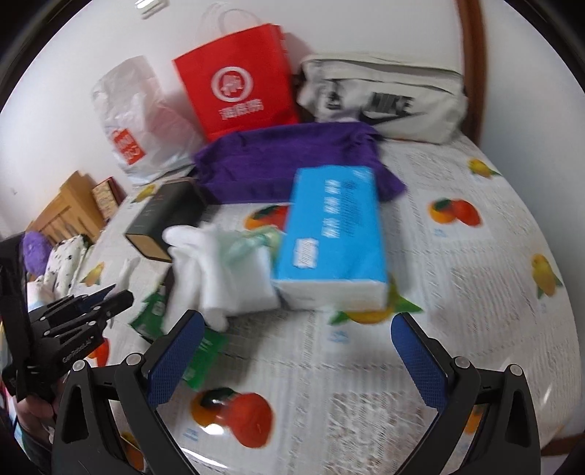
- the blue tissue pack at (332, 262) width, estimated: 83 mm
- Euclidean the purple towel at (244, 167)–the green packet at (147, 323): 318 mm
